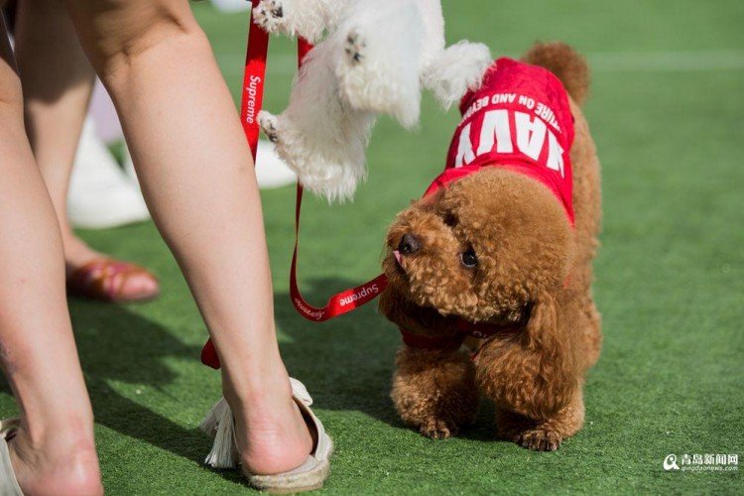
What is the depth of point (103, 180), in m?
2.629
